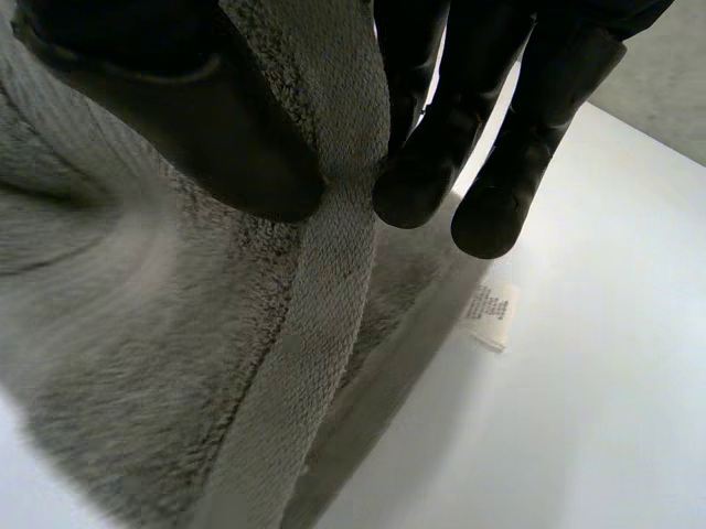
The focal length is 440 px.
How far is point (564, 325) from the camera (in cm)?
22.8
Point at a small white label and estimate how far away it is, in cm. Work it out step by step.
Location: (489, 314)
Endpoints: (467, 307), (511, 319)
Apparent span = √((511 − 467)² + (319 − 307)²) = 46 px
Physical span ≈ 2.4 cm
Distance = focal length × physical span / apparent span = 440 × 2.4 / 46 = 23.0 cm
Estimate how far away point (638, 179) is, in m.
0.41
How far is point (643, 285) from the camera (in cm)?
27.8
